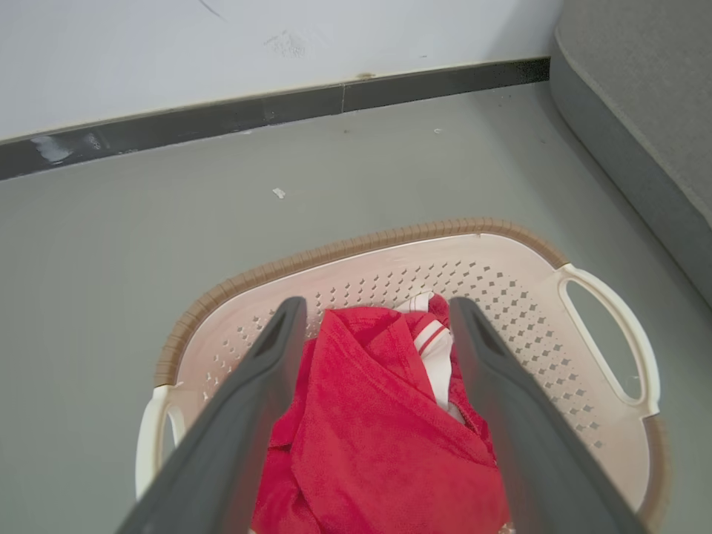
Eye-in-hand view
Please give distance of the spot at pixel column 297, row 97 from the dark skirting board near column 207, row 122.
[a] 8 centimetres [b] 12 centimetres [c] 6 centimetres [d] 17 centimetres
b

what is distance between the white wall near column 133, row 58 and the spot at pixel column 251, row 96
[a] 13 centimetres [b] 7 centimetres [c] 4 centimetres [d] 24 centimetres
a

Measure the straight-line distance from the spot at pixel column 82, row 266 to the spot at pixel column 1, row 113.
[a] 12 centimetres [b] 18 centimetres
b

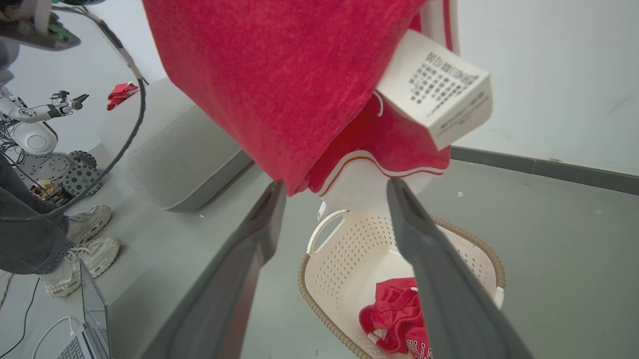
Please give distance of the cream basket near column 354, row 245 from the spot at pixel column 274, row 319.
[a] 26 centimetres [b] 15 centimetres [c] 46 centimetres [d] 8 centimetres
a

what is distance between the spot at pixel column 581, row 24 and the spot at pixel column 260, row 210
[a] 52 centimetres [b] 31 centimetres
a

Measure the straight-line distance from the spot at pixel column 600, row 144 to the spot at pixel column 277, row 309.
[a] 16 centimetres [b] 71 centimetres [c] 26 centimetres [d] 43 centimetres
b

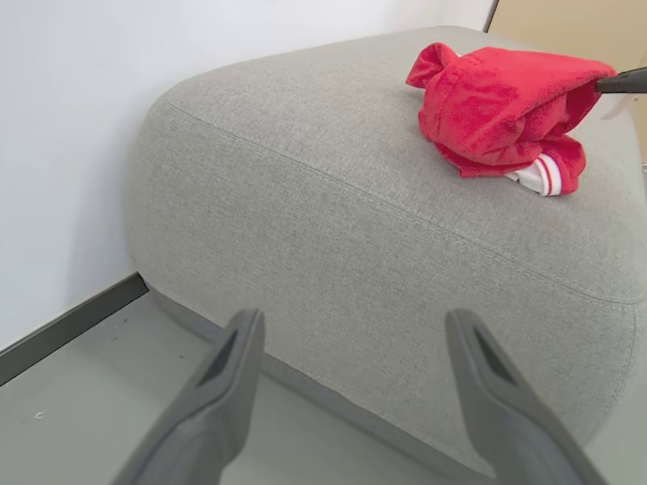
Please give distance of the seat near column 374, row 216 from the spot at pixel column 490, row 236.
[a] 10 centimetres [b] 5 centimetres
a

what is distance between the spot at pixel column 40, row 297 and the spot at pixel column 304, row 477
[a] 36 centimetres [b] 51 centimetres
a

Measure the straight-line distance from the spot at pixel column 21, row 433 to the spot at pixel column 344, row 401.
[a] 60 centimetres [b] 10 centimetres [c] 33 centimetres [d] 19 centimetres
c

